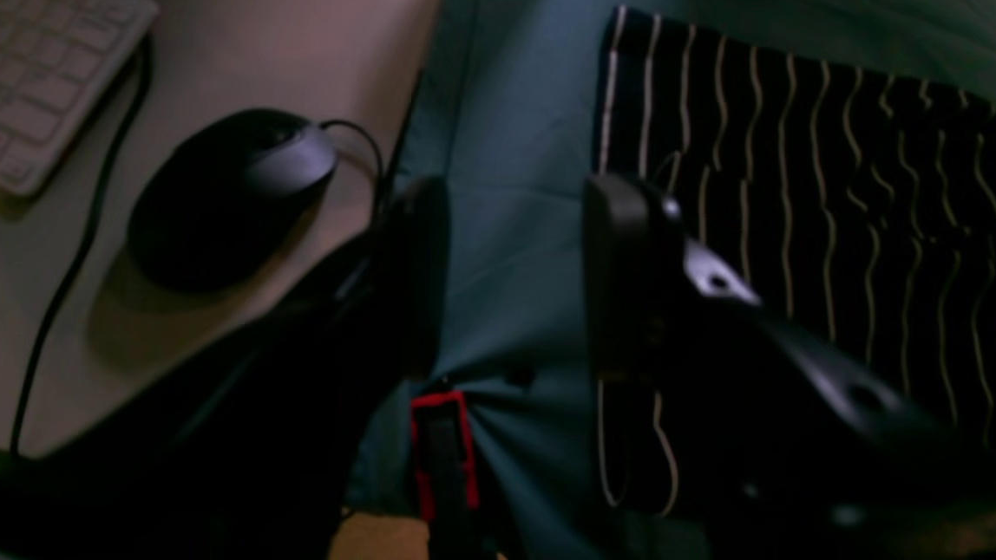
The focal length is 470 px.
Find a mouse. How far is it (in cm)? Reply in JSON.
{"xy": [227, 186], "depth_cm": 21.8}
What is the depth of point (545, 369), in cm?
25.0
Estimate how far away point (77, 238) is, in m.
0.222
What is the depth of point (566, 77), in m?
0.312
